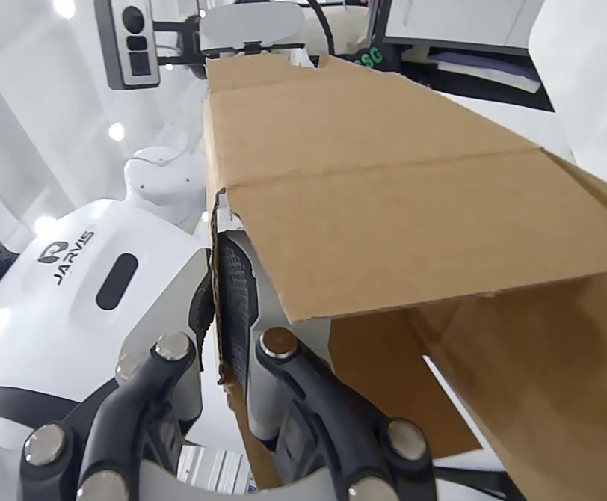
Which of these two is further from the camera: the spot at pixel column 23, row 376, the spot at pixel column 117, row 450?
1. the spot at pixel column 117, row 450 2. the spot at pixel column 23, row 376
2
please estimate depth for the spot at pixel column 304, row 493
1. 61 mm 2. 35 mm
1
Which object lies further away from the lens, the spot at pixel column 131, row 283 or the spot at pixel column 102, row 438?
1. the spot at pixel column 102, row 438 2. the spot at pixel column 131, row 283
2
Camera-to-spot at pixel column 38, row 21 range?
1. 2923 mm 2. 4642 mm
1
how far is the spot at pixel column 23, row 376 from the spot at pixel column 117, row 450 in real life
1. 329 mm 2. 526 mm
1
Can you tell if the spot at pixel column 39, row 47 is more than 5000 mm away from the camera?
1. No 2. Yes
1
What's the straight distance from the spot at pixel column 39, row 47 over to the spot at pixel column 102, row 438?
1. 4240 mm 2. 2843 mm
1
